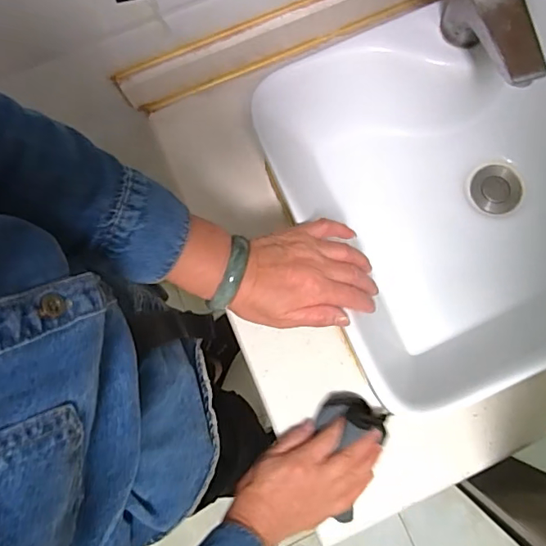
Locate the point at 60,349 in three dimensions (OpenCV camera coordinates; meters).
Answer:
(-0.107, 0.037, 0.266)

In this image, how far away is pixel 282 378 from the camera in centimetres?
56.3

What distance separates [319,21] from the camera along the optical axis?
24.00 inches

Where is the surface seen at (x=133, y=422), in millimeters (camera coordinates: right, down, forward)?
(-82, 90, 317)

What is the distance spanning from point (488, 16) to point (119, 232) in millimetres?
350

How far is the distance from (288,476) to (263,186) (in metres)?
0.331

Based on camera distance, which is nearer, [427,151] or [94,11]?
[94,11]

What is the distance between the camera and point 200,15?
1.796 feet

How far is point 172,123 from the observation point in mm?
649

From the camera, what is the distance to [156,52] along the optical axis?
57.2 centimetres

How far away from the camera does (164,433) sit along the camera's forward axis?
1.481ft

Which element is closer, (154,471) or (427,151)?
(154,471)

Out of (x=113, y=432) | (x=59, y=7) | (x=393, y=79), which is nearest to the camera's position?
(x=113, y=432)

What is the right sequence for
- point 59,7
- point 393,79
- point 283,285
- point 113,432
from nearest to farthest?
point 113,432 < point 283,285 < point 59,7 < point 393,79

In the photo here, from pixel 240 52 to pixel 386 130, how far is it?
21.4cm

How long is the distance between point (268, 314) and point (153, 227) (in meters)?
0.118

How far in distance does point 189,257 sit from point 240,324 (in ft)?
0.630

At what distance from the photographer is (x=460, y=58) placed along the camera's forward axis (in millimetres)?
480

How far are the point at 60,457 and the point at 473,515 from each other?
120.3 centimetres

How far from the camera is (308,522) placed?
50.6 centimetres

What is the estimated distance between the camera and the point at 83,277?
291mm

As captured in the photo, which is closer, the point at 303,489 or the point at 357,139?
the point at 303,489

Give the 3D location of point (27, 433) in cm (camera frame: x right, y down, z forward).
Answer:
(-10.5, 6.8, 23.1)
